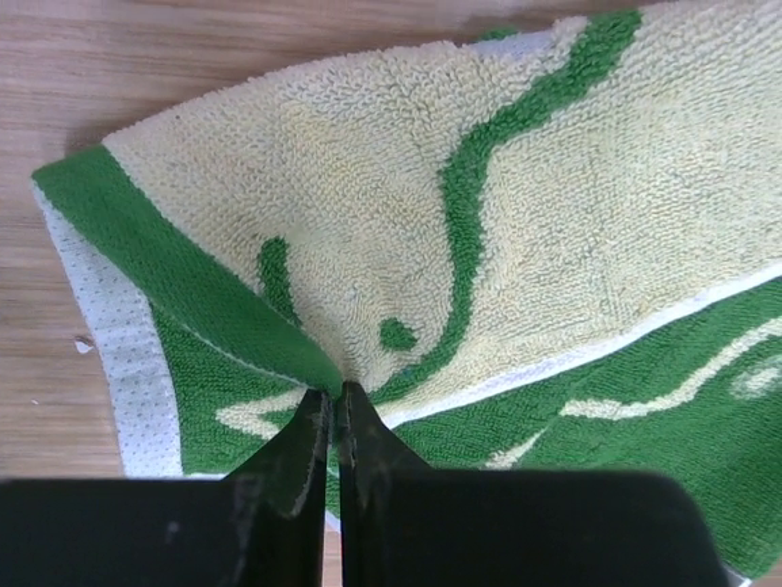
Please estimate how far the towel seen at (508, 231) lies ahead of the gripper tips along its pointing axis. (Unit: metres) Return JSON. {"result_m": 0.018}
The towel seen at (508, 231), left or right of the fingertips, and how much? (Unit: metres) Return JSON. Count right as positive. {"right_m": 0.042}
